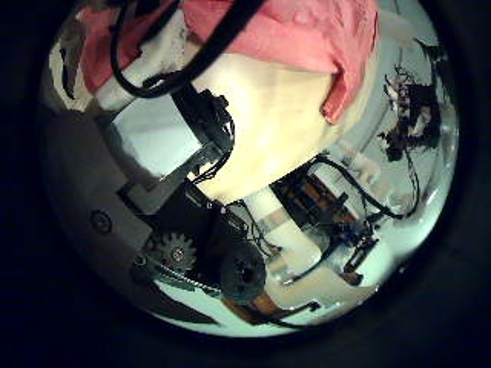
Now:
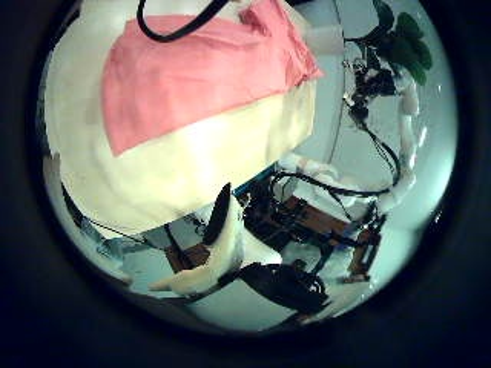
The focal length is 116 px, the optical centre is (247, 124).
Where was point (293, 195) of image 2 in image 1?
[314, 174]
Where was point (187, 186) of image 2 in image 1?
[247, 176]
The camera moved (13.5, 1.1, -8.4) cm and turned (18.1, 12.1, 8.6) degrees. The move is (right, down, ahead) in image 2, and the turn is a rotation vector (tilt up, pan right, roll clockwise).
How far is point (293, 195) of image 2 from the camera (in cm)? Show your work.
Same point in image 1: (314, 174)
Lens distortion: too large to triangulate
Depth ≈ 151.1 cm
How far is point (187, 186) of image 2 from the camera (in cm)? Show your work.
Same point in image 1: (247, 176)
Lens distortion: too large to triangulate
Depth ≈ 26.2 cm
